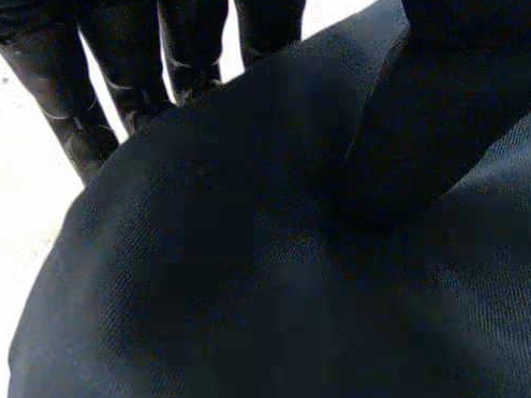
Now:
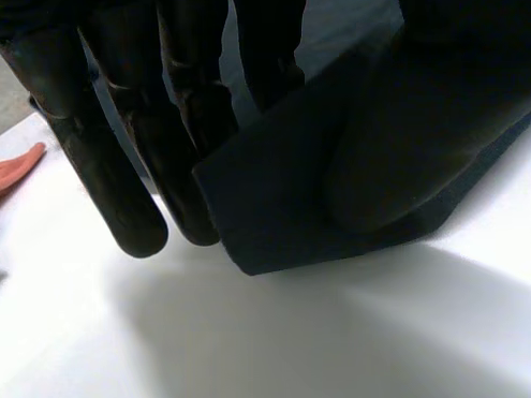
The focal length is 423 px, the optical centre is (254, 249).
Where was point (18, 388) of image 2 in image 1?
out of view
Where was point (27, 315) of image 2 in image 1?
out of view
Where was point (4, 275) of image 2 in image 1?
out of view
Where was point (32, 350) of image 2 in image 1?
out of view
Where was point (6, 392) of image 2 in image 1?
out of view
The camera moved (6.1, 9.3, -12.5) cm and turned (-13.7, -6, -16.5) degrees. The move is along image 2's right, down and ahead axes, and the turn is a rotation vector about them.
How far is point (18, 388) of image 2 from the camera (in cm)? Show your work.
Match in image 1: out of view, so can't triangulate
Depth ~ 15.6 cm
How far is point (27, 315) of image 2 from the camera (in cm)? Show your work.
Match in image 1: out of view, so can't triangulate
Depth ~ 18.6 cm
